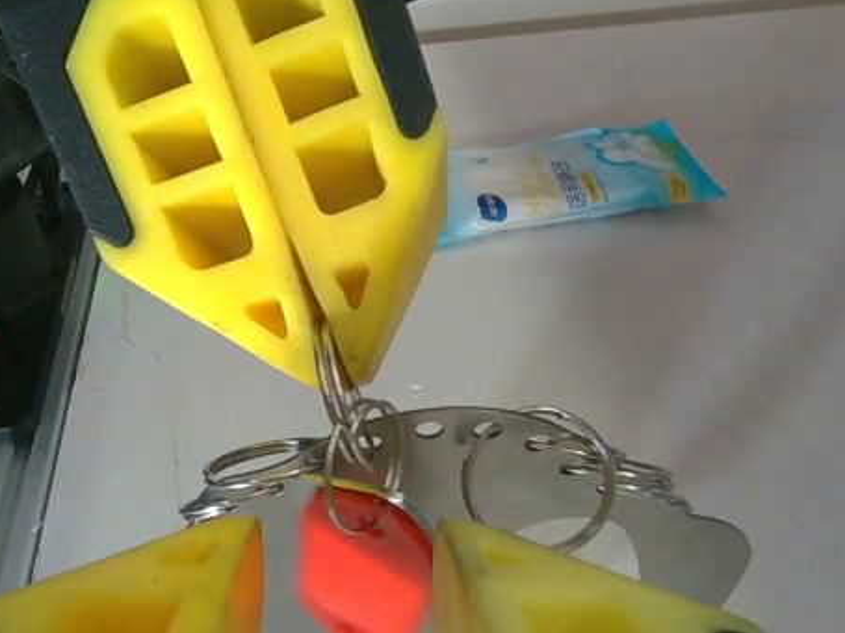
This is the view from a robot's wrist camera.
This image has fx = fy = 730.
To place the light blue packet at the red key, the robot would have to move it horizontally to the left in the image.
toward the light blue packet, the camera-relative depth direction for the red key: farther
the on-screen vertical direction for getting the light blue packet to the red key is down
